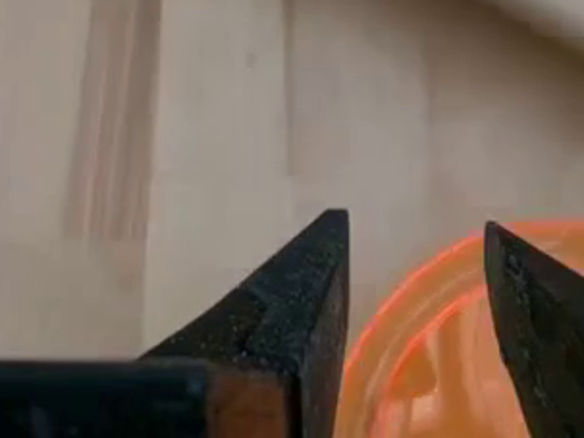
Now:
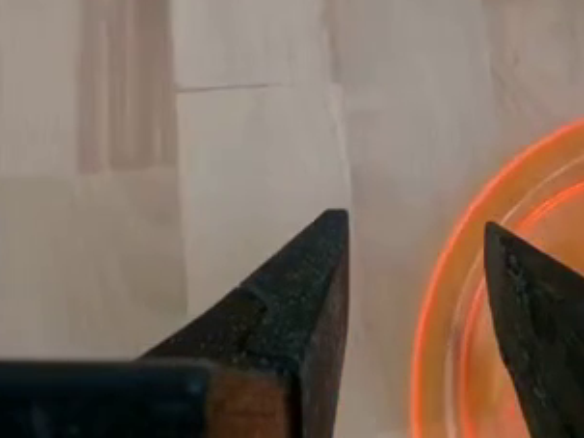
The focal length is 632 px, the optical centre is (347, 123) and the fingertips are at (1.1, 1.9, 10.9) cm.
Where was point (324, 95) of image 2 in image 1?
[280, 185]
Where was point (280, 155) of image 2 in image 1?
[236, 233]
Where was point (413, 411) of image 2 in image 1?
out of view
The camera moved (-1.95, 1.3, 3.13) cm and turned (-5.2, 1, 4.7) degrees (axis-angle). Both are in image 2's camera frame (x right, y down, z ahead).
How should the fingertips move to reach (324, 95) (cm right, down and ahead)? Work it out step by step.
Match in image 1: (280, 185)
Lens distortion: small
With the camera's turn undone = (280, 185) rotated by (5.2, -1, -4.7) degrees = (272, 133)
Parallax in x = 272 − 324 = -52 px
Pixels from centre = 272 − 347 = -75 px
Depth = (focal length × move right − pixels from centre × move ahead) / parallax = (632 × (-1.95) − (-75) × 3.13) / (-52) = (-1232.4 − (-234.75)) / (-52) = -997.65 / (-52) = 19.2 cm
Right of the camera = (x − centre x) × depth / focal length = (324 − 347) × 19.2 / 632 = -0.7 cm
Down from the camera = (y − centre y) × depth / focal length = (95 − 123) × 19.2 / 632 = -0.9 cm
From the fingertips = (right, down, depth) − fingertips = (-0.7, -0.9, 19.2) − (1.1, 1.9, 10.9) = (-1.8, -2.8, 8.3) cm
Between the fingers? no
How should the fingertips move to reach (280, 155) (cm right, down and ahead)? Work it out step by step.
Match in image 1: (236, 233)
Lens distortion: small
With the camera's turn undone = (236, 233) rotated by (5.2, -1, -4.7) degrees = (233, 184)
Parallax in x = 233 − 280 = -47 px
Pixels from centre = 233 − 347 = -114 px
Depth = (focal length × move right − pixels from centre × move ahead) / parallax = (632 × (-1.95) − (-114) × 3.13) / (-47) = (-1232.4 − (-356.82)) / (-47) = -875.58 / (-47) = 18.6 cm
Right of the camera = (x − centre x) × depth / focal length = (280 − 347) × 18.6 / 632 = -2.0 cm
Down from the camera = (y − centre y) × depth / focal length = (155 − 123) × 18.6 / 632 = 0.9 cm
From the fingertips = (right, down, depth) − fingertips = (-2.0, 0.9, 18.6) − (1.1, 1.9, 10.9) = (-3.1, -1.0, 7.7) cm
Between the fingers? no
